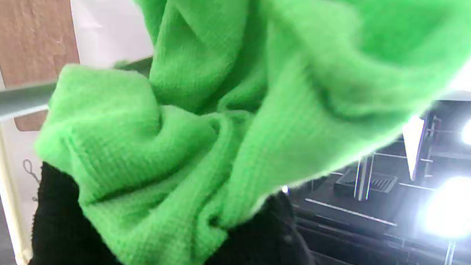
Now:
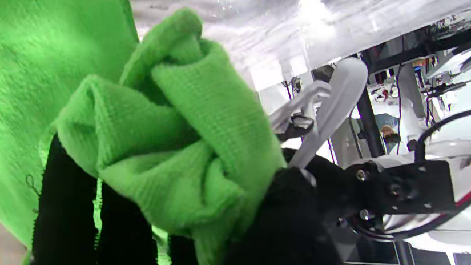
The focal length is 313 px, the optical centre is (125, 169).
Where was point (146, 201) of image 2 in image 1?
moved
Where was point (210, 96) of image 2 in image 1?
moved
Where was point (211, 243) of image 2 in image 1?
on the gripper
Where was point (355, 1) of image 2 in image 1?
out of view
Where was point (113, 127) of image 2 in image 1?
moved
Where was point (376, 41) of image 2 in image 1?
out of view
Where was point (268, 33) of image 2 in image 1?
out of view
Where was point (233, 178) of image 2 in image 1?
moved
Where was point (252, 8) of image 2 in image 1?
out of view
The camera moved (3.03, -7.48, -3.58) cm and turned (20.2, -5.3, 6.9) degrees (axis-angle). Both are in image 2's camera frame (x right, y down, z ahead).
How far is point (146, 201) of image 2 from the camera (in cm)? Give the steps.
Same point in image 1: it moved, so can't triangulate
Estimated depth ≈ 7.8 cm
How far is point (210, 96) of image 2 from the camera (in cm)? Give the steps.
Same point in image 1: it moved, so can't triangulate
Estimated depth ≈ 8.0 cm
